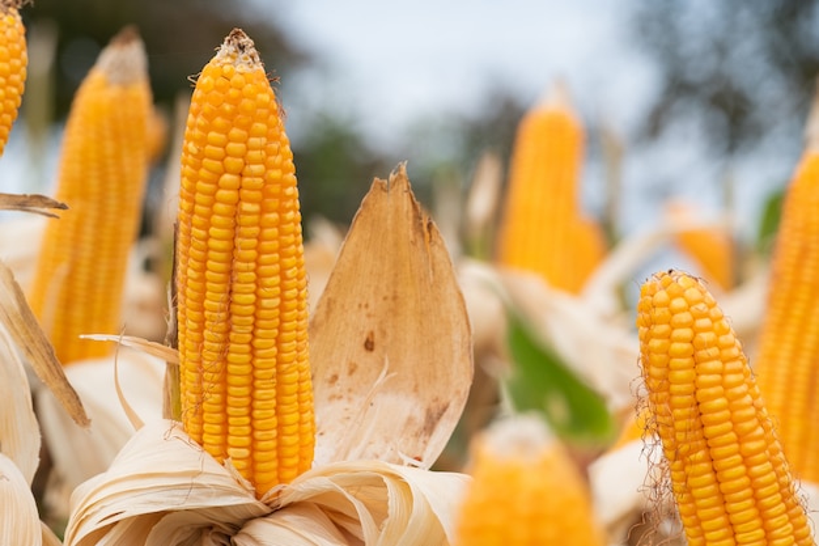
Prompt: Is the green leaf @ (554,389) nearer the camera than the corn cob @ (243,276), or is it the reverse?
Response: the corn cob

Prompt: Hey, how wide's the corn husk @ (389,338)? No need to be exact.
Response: about 7cm

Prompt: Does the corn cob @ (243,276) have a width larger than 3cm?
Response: yes

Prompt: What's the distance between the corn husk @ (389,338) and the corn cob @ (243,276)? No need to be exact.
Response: about 10cm

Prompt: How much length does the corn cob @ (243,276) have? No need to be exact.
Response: about 16cm

